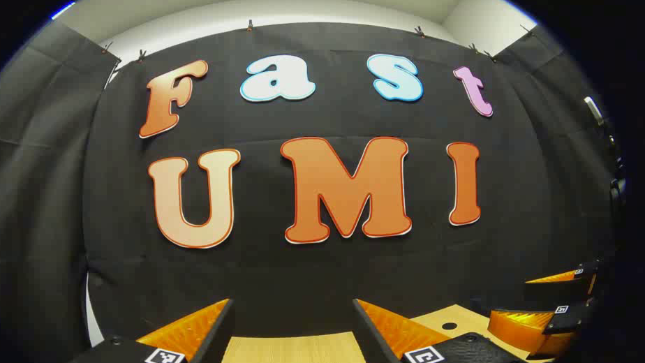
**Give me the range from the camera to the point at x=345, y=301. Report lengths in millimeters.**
735 millimeters

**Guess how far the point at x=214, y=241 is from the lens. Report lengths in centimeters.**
66.7 centimeters

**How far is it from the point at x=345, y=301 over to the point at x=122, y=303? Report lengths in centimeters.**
98.4 centimeters

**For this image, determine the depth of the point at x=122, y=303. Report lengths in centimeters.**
52.5 centimeters

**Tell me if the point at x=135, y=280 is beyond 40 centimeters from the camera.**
Yes

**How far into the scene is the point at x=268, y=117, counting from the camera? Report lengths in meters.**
0.768 meters

